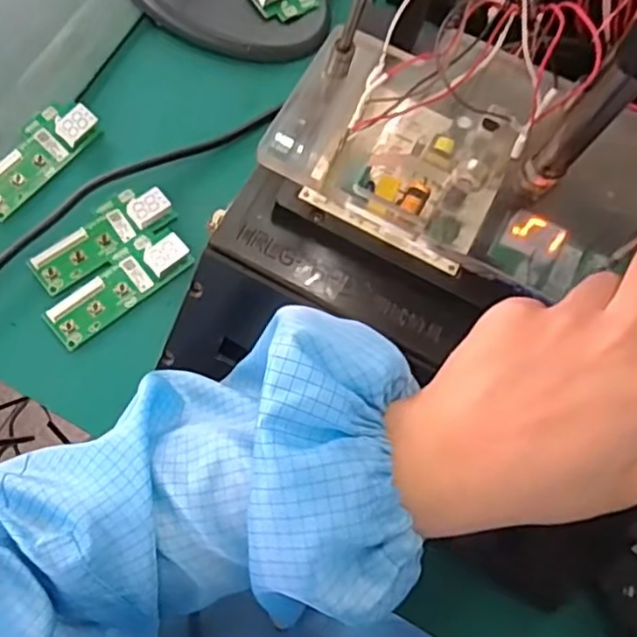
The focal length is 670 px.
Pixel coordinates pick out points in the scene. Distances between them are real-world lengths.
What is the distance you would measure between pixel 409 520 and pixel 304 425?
0.170 feet

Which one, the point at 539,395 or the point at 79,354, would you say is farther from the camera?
the point at 79,354

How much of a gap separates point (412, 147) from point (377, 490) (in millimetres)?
203

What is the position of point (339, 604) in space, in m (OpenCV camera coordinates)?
(0.006, 0.104, 0.242)

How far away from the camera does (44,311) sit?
1.298 feet

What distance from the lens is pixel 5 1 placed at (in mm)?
484

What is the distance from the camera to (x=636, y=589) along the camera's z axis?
39.4 centimetres

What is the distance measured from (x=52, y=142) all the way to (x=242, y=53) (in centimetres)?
16.2

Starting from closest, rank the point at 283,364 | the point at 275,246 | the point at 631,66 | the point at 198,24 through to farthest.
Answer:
the point at 283,364 → the point at 631,66 → the point at 275,246 → the point at 198,24

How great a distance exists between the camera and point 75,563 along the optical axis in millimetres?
250

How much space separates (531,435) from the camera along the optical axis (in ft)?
0.853

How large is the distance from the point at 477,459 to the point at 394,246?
0.456 ft

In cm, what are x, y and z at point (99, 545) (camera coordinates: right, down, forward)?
(-8.8, 9.2, 25.3)

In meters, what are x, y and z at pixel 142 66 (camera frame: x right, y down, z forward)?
(-0.132, -0.185, 0.486)

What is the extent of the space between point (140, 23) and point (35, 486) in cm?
37.6

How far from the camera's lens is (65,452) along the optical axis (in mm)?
282

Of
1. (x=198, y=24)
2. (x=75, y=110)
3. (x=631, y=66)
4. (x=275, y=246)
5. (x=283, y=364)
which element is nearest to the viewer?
(x=283, y=364)

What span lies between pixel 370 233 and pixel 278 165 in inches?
2.34

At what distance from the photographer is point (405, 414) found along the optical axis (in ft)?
0.875

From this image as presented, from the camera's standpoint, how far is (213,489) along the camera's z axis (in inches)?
10.42

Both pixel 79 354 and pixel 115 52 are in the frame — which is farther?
pixel 115 52

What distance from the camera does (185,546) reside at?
0.263 meters

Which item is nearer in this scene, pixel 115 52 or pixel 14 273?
pixel 14 273
